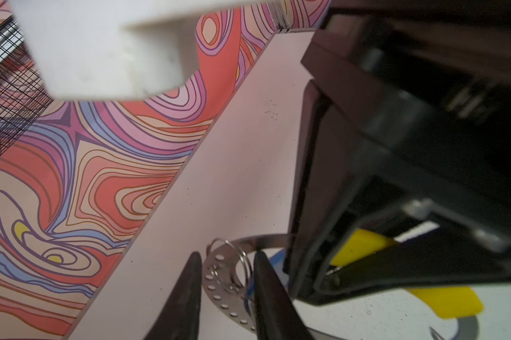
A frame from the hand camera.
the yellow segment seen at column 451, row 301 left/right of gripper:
right
